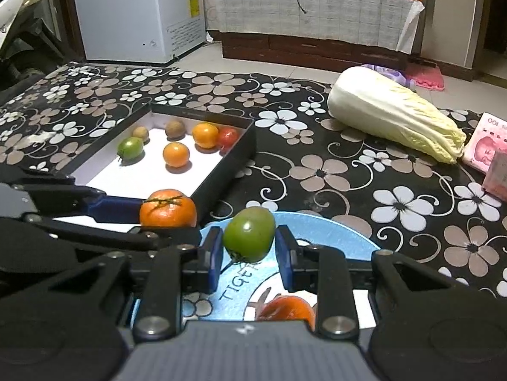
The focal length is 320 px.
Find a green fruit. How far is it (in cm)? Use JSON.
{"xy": [249, 234], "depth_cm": 13.7}
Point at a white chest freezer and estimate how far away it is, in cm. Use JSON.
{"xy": [138, 4], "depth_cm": 175.5}
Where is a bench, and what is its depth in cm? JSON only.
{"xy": [391, 230], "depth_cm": 29.3}
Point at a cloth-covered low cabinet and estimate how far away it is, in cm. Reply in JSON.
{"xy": [316, 17], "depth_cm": 162.5}
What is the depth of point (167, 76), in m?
0.641
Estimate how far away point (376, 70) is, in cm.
158.0
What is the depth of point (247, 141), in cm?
37.8
